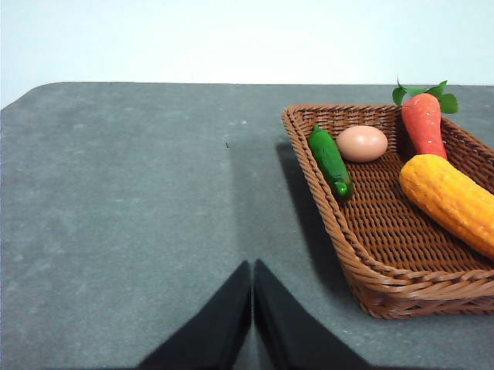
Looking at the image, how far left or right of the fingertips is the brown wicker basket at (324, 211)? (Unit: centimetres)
5.0cm right
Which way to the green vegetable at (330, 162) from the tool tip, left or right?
Right
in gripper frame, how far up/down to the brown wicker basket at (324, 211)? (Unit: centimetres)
3.4cm down
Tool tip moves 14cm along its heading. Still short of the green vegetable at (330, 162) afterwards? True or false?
True
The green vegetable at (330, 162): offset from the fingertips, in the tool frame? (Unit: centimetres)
8.0cm right, then 3.4cm down, then 24.4cm forward
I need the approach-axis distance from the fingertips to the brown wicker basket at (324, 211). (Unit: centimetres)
12.3cm
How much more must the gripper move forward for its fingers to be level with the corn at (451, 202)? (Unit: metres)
0.170m
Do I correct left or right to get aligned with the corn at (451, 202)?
Right
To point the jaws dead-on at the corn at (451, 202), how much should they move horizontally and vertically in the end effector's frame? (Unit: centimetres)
16.8cm right, then 4.7cm down
